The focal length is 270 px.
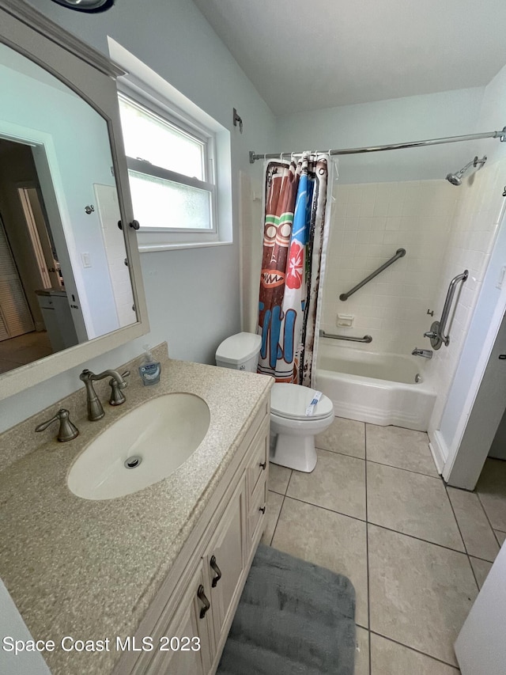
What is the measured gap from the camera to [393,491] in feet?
5.03

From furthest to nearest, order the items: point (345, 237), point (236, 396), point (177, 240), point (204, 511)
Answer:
point (345, 237), point (177, 240), point (236, 396), point (204, 511)

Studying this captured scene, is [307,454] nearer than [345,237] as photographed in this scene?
Yes

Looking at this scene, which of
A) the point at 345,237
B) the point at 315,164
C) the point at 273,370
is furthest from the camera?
the point at 345,237

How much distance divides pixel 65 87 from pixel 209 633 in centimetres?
156

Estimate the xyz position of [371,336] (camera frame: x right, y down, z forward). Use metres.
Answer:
(1.13, -0.01, 2.54)

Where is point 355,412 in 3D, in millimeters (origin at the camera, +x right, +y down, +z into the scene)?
(804, 590, 2094)

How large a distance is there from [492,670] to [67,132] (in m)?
1.89

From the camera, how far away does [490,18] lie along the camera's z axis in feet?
3.95

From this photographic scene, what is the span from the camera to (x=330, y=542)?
129 cm

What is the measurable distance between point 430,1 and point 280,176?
89 cm

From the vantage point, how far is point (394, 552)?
49.1 inches

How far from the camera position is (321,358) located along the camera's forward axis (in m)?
2.67

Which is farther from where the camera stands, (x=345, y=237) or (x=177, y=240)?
(x=345, y=237)

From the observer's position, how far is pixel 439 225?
212 centimetres

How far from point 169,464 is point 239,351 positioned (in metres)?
0.81

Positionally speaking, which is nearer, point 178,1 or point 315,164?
point 178,1

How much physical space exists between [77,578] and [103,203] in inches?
37.7

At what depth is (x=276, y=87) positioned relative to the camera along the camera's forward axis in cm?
175

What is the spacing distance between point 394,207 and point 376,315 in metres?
0.91

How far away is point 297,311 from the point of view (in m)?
1.82

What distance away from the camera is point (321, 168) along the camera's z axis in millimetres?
1589

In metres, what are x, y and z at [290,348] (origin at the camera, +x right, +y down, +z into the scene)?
(0.26, 0.08, 1.88)
